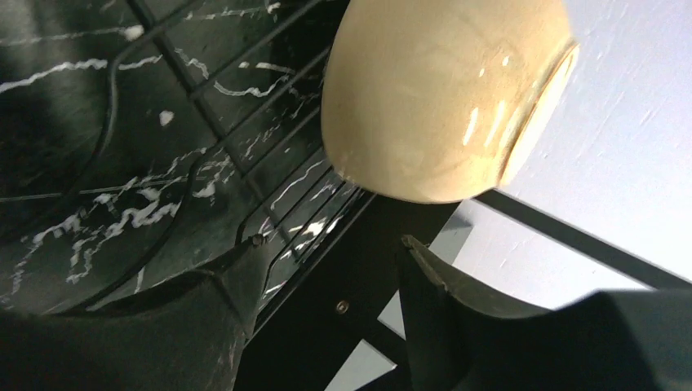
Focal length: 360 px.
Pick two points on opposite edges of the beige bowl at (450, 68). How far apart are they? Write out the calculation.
Actual span ≈ 9.3 cm
Edges: (322, 101), (557, 101)
Span in the image = 557 - 322 = 235 px
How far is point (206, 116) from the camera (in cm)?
12.6
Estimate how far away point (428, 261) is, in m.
0.110
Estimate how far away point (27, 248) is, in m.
0.101
